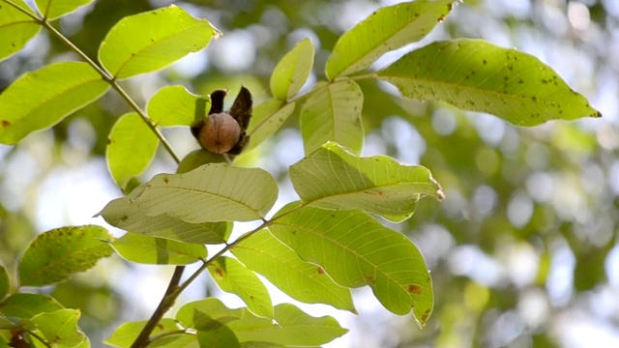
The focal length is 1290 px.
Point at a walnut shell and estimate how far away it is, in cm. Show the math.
Location: (220, 132)
Edge pixels: (205, 148), (234, 119)
Span in pixels = √((234 - 205)² + (148 - 119)²) = 41 px
Real span ≈ 3.1 cm
Distance from the camera = focal length · real span / span in pixels = 1290 · 3.1 / 41 = 97.5 cm
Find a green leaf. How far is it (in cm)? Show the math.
Location: (486, 81)
Edge pixels: (378, 72), (601, 114)
Span in pixels = √((601 - 378)² + (114 - 72)²) = 227 px
Real span ≈ 17.5 cm
Distance from the camera = focal length · real span / span in pixels = 1290 · 17.5 / 227 = 99.4 cm
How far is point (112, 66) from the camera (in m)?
1.014
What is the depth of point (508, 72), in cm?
99.6
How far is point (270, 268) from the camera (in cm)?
94.1
